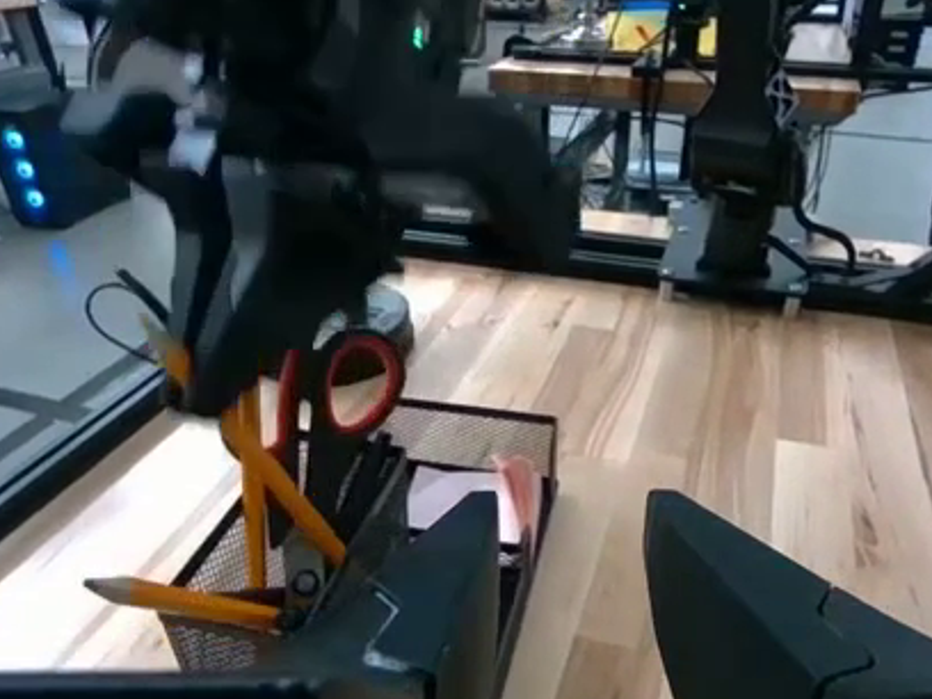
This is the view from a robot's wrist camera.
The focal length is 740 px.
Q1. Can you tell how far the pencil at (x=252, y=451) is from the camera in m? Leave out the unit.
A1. 0.250

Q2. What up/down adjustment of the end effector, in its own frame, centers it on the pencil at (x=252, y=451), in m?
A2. down: 0.046

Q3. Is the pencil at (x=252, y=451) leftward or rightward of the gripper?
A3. left

